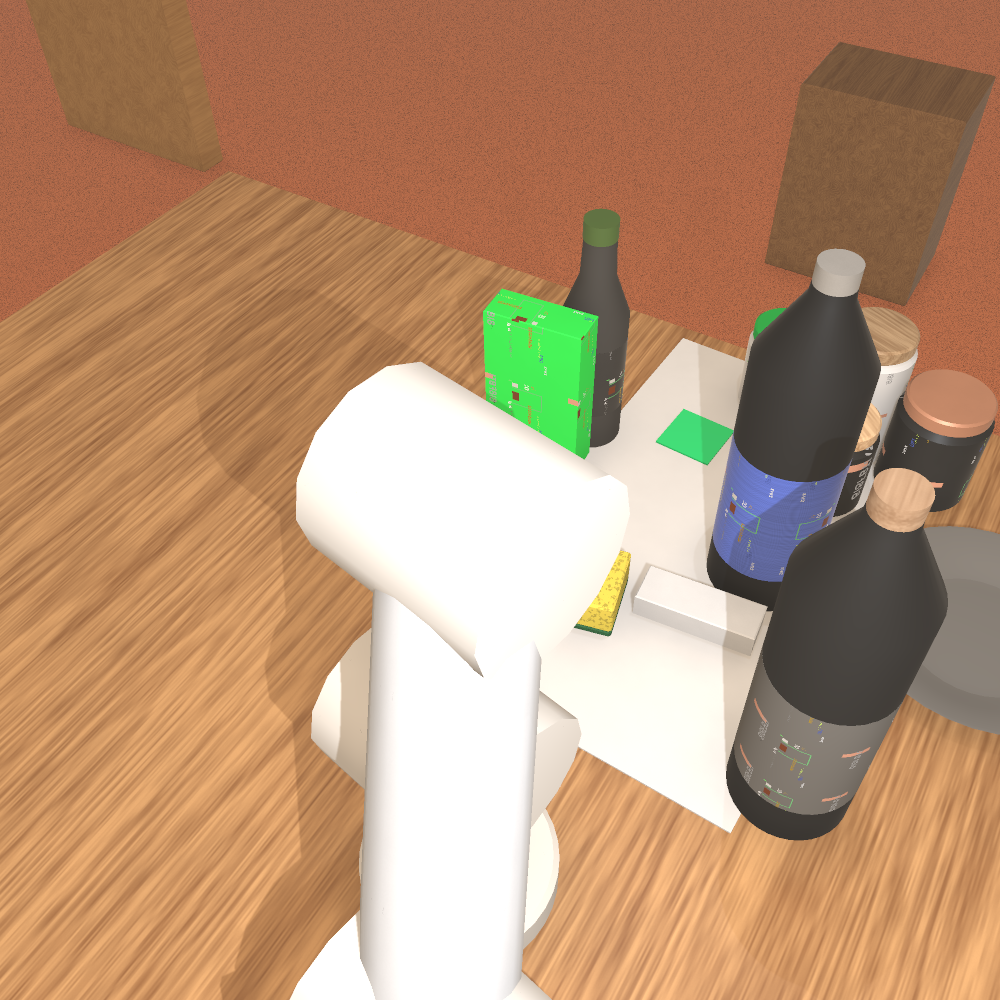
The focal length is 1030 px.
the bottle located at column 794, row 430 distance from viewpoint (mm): 702
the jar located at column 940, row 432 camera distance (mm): 850
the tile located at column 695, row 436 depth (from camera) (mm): 988
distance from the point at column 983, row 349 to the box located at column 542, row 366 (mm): 1967
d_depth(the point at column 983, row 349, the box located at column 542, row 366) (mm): 1591
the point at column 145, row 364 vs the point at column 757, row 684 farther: point at column 145, row 364
